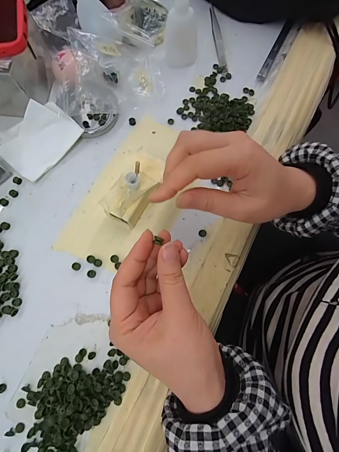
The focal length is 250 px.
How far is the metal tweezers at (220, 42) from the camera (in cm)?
36.1
